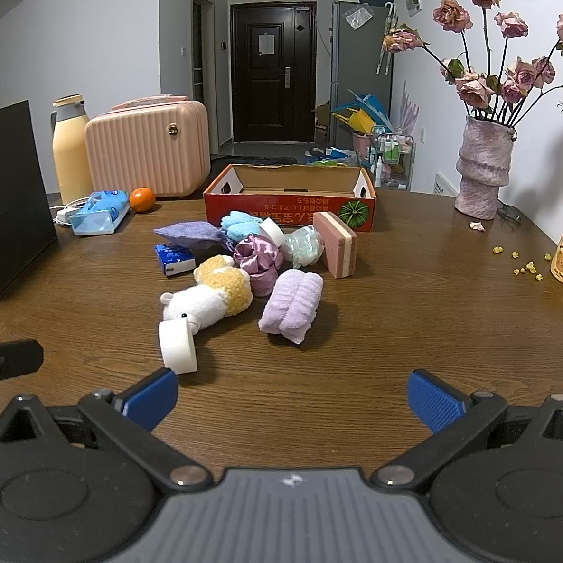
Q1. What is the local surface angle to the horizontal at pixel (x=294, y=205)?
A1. 88 deg

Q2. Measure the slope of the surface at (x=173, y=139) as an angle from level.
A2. 90 deg

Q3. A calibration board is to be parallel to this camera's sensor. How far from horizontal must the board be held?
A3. 57 deg

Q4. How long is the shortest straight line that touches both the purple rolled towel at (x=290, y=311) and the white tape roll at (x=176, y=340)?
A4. 81 millimeters

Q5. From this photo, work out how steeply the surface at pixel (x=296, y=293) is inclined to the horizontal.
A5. 18 deg

